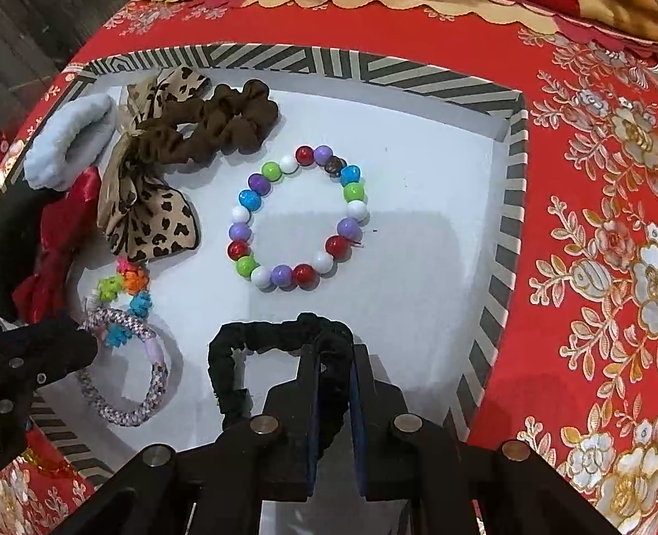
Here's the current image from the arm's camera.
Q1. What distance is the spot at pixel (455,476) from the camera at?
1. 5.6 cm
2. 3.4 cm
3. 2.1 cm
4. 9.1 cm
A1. 1

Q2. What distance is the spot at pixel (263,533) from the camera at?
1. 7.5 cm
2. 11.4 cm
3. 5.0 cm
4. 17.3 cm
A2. 2

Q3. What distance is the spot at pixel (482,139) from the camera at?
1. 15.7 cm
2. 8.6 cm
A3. 1

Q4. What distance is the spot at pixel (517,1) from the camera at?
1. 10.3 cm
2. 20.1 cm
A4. 2

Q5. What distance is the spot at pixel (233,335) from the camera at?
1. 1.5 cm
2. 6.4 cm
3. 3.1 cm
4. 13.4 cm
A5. 4

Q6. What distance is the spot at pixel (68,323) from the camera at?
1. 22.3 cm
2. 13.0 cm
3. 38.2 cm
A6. 2

